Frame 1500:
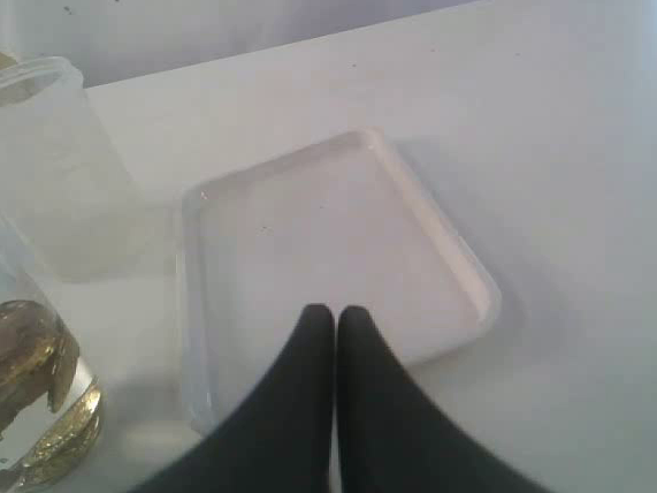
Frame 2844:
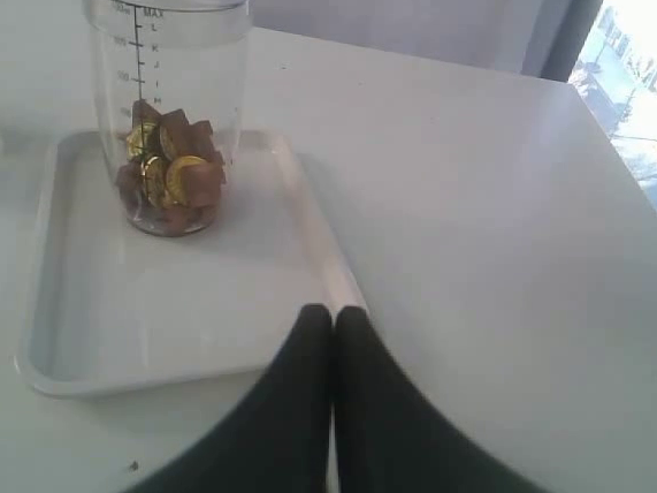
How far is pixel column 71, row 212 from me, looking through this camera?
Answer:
390mm.
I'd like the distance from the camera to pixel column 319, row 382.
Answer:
89mm.
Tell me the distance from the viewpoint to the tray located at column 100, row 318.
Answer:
326mm.
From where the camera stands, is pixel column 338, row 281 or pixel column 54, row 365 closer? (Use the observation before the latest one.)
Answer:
Pixel column 54, row 365.
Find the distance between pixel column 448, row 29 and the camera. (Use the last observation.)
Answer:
740mm.
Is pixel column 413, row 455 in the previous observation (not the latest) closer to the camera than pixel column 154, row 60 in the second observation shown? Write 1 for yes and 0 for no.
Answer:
1
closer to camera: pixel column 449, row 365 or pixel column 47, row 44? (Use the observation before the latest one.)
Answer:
Pixel column 449, row 365.
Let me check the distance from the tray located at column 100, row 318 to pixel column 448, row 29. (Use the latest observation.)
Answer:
602mm.
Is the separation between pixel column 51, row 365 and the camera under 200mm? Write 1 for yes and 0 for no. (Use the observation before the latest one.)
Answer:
0
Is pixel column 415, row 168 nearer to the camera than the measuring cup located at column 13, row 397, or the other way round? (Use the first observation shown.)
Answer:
The measuring cup located at column 13, row 397.
